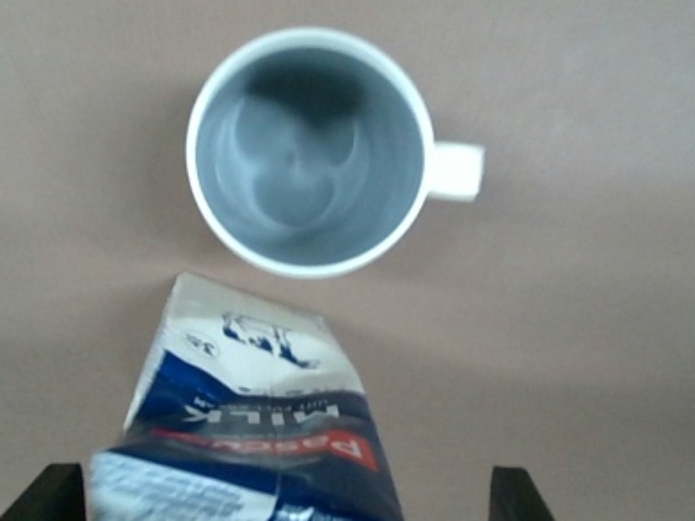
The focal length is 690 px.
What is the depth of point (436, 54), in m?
0.32
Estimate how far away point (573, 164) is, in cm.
33.5
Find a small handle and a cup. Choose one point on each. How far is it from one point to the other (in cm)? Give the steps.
Small handle: pixel (457, 162), depth ≈ 24.8 cm
Cup: pixel (315, 155), depth ≈ 31.8 cm
Offset in the image plane ≈ 5.4 cm
Depth offset = 31.8 − 24.8 = 7.0 cm
Total distance = √(offset in the image plane² + depth offset²) = √(5.4² + 7.0²) = 8.8 cm
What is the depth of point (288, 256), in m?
0.25
